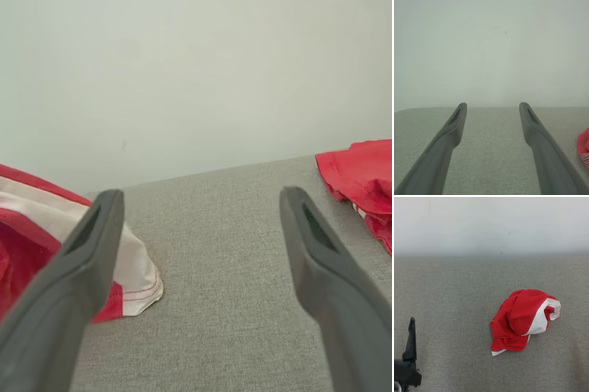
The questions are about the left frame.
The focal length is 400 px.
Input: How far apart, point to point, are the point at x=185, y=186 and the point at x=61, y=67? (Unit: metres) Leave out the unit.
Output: 0.281
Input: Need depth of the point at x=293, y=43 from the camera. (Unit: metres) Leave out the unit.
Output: 0.542
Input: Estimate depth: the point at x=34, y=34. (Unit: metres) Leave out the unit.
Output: 0.549
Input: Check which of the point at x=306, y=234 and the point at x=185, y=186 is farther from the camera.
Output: point at x=185, y=186
